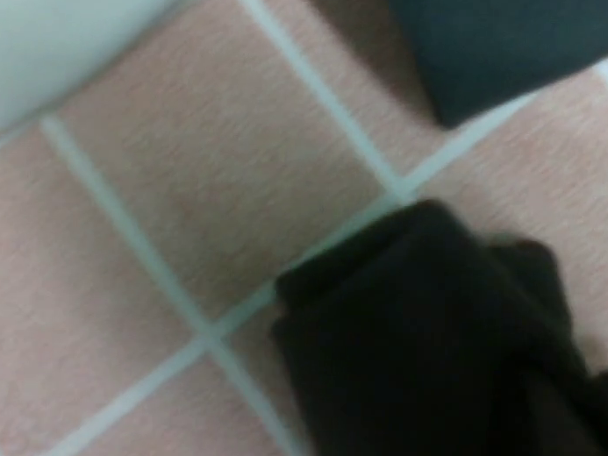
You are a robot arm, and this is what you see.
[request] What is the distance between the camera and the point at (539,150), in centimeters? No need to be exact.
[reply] approximately 13cm
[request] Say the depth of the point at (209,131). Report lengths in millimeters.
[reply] approximately 132mm
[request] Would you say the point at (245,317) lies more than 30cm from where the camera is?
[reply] no
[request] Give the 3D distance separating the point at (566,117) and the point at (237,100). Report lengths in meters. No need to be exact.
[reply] approximately 0.05m
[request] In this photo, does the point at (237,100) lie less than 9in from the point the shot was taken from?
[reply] yes
